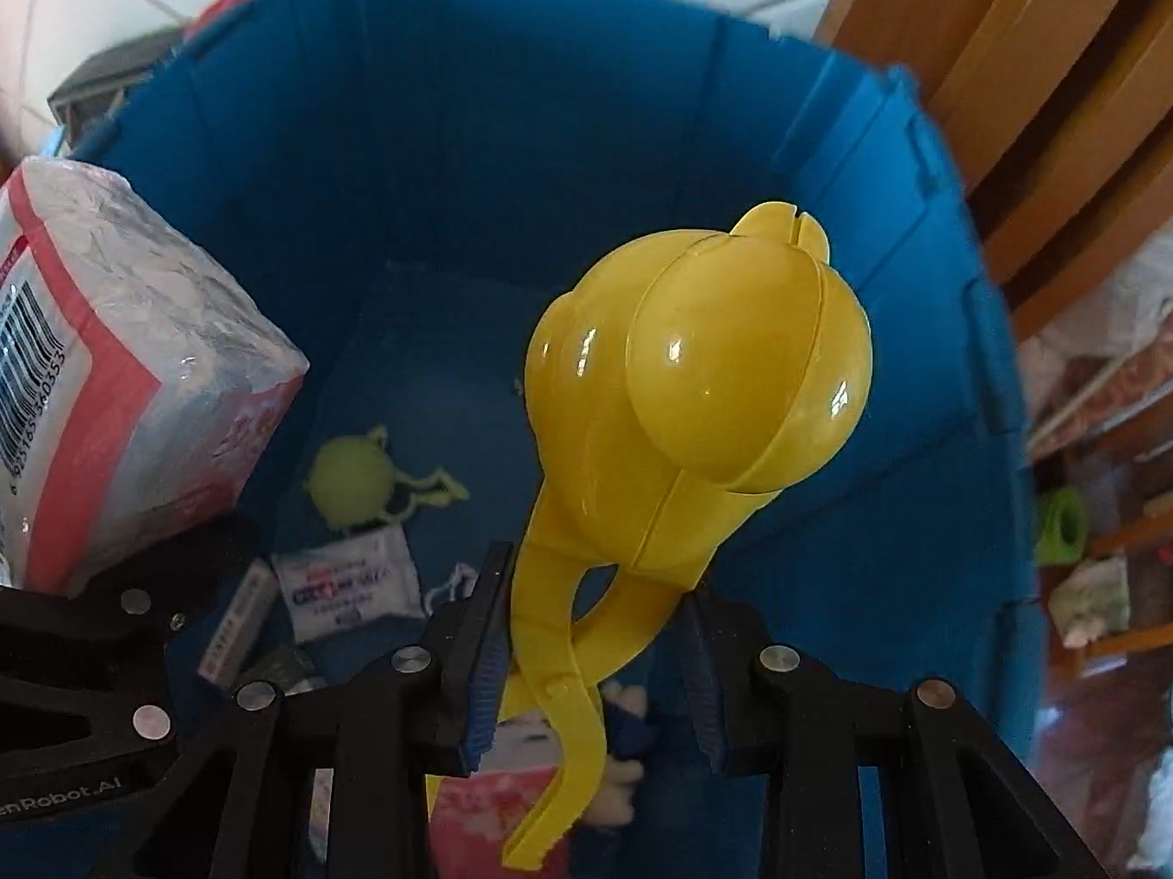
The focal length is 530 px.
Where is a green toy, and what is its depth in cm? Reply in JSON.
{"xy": [355, 486], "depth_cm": 34.2}
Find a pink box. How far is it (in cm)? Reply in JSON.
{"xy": [484, 822], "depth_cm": 23.2}
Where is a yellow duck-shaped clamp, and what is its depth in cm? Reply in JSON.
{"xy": [693, 417], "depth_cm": 7.2}
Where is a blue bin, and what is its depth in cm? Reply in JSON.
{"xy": [908, 365], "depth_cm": 19.1}
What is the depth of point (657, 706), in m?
0.33
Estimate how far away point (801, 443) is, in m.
0.07
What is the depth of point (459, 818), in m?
0.23
